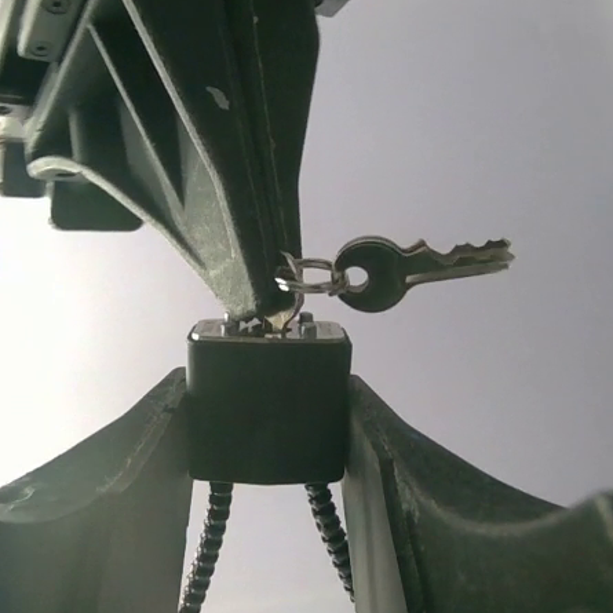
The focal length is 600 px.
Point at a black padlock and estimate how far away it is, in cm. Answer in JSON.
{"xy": [267, 379], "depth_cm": 12.0}
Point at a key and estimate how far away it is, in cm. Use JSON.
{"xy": [401, 269], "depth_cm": 11.2}
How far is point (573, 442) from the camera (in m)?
0.673
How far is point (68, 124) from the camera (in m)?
0.174
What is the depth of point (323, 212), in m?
0.806
